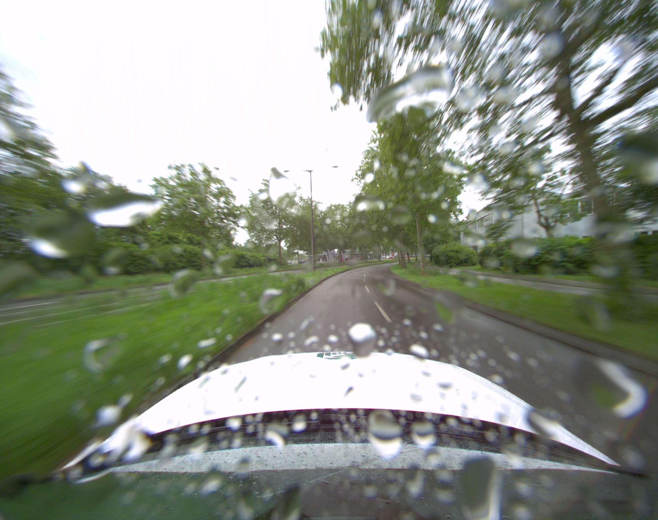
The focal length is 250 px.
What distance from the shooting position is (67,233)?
1849 cm

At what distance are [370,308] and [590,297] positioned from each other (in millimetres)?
5048

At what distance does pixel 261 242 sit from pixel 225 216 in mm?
11841

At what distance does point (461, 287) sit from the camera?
11387 millimetres

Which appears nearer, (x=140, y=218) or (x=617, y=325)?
(x=617, y=325)

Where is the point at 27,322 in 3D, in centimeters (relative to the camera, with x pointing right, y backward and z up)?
(-498, -401, -102)

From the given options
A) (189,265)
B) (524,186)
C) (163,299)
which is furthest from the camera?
(189,265)

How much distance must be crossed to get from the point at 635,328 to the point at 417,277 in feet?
44.8

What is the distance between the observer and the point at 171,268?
2799 centimetres

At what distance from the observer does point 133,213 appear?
3207 cm

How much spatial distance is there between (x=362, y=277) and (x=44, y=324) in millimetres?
20102

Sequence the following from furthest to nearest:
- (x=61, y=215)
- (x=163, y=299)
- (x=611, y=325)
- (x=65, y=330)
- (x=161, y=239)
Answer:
(x=161, y=239)
(x=61, y=215)
(x=163, y=299)
(x=611, y=325)
(x=65, y=330)

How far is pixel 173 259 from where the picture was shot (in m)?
28.7

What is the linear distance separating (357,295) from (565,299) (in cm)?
686

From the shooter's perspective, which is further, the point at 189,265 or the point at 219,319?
the point at 189,265

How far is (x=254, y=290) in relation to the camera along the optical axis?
23.3 feet

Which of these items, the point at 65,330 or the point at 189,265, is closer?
the point at 65,330

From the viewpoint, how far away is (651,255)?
491 inches

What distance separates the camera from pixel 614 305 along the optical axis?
16.7 ft

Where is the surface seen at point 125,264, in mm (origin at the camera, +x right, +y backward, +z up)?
(-19625, -23185, -587)

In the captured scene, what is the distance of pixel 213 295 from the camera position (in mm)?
7448

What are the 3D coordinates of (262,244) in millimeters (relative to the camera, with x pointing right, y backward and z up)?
(-10696, -37284, 2063)

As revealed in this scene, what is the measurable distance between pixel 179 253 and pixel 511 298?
33.8m
